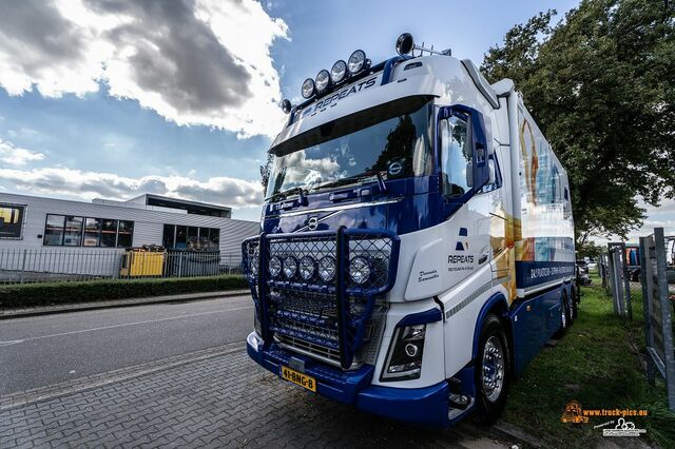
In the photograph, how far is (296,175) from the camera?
150 inches

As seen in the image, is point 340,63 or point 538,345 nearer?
point 340,63

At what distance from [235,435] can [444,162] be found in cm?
311

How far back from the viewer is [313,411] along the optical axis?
3.57 meters

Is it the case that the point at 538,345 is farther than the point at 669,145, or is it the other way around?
the point at 669,145

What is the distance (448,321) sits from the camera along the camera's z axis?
105 inches

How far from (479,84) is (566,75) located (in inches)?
440

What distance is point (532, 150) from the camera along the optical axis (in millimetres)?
5121

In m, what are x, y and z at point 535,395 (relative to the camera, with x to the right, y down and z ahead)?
(2.39, 2.07, 4.04)

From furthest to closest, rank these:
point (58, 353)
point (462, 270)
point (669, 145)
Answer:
point (669, 145), point (58, 353), point (462, 270)

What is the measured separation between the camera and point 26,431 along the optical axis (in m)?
3.19

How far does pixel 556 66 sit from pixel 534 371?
12126 millimetres

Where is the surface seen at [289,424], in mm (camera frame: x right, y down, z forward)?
(-477, 1986, 3322)

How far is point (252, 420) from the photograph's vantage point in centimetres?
340

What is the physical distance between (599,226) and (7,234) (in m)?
43.7

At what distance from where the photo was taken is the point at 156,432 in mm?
3180

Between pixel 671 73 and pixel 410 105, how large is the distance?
14.0 metres

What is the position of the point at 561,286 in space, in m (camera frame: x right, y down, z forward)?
(4.56, 1.26, 6.81)

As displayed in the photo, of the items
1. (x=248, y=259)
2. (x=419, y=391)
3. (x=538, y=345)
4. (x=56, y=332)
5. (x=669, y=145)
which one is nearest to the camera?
(x=419, y=391)

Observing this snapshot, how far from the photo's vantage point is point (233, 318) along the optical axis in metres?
8.82

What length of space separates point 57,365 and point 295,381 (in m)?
4.53

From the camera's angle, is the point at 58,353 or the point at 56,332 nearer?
the point at 58,353

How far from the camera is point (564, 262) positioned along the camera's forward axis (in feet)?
23.5
